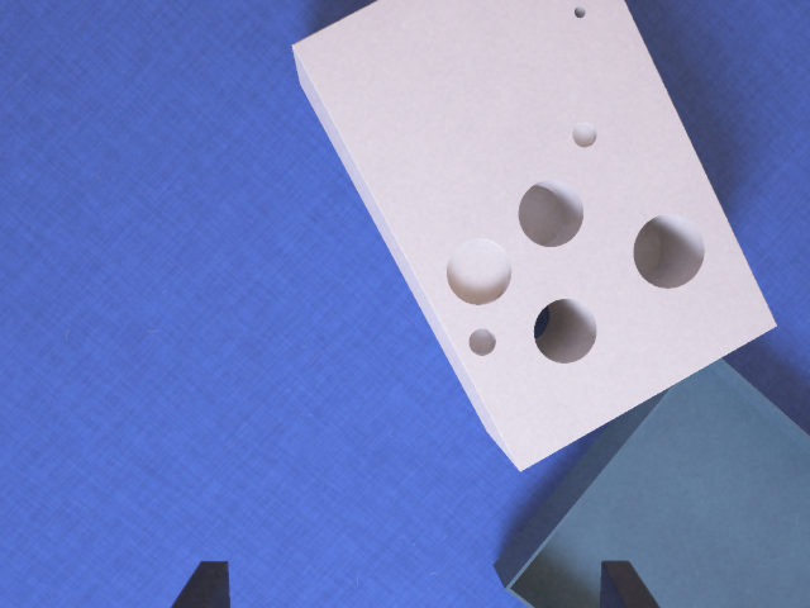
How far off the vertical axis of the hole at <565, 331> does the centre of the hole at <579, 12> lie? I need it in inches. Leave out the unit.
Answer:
5.0
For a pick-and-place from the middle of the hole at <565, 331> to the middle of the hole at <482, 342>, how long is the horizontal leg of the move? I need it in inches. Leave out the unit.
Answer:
1.4
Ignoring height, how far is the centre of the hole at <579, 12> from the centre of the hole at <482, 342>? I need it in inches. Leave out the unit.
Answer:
5.3
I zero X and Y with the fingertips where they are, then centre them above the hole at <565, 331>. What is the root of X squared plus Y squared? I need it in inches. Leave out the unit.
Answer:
3.4
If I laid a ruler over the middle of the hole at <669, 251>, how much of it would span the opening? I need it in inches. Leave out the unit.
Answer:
1.2
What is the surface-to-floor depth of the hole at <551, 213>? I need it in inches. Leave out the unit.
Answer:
1.0
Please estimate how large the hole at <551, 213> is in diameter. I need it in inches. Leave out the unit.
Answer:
1.1
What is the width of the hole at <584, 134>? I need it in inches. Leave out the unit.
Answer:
0.4
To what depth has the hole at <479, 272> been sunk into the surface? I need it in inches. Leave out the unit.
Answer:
0.2
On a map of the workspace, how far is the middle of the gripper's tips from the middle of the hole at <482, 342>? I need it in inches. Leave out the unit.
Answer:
2.2
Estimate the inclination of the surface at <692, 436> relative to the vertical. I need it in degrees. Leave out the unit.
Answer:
90
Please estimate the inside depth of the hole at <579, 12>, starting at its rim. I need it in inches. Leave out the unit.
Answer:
0.3
